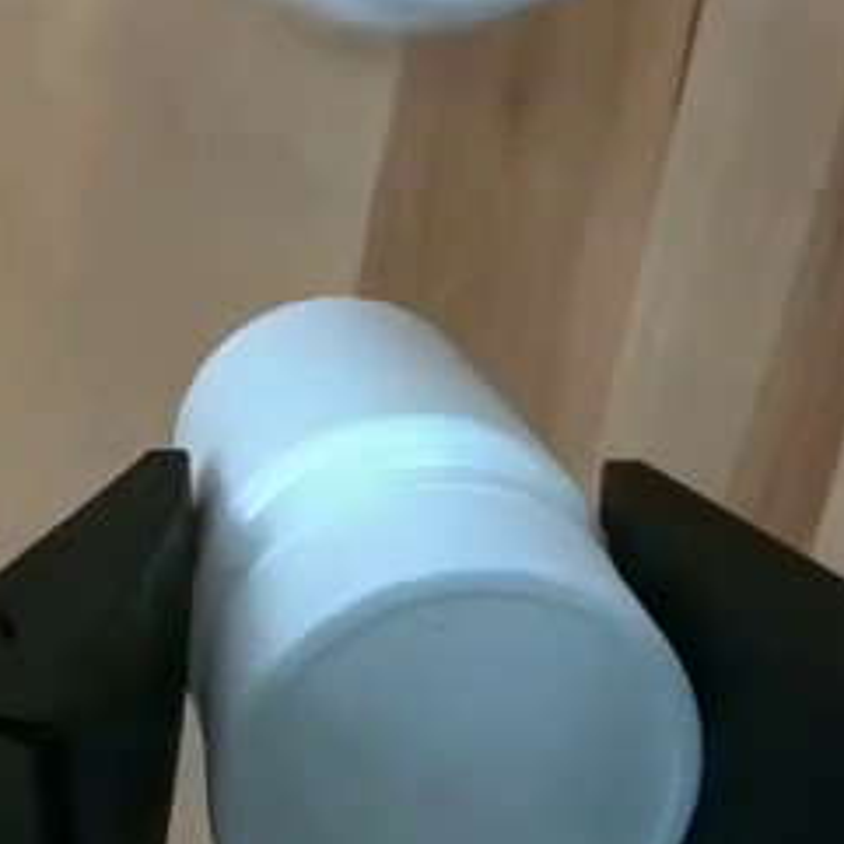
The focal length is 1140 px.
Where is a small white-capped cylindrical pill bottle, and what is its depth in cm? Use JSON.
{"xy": [418, 632], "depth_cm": 7.6}
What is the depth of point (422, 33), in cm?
16.5
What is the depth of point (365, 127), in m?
0.17
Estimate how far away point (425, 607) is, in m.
0.08
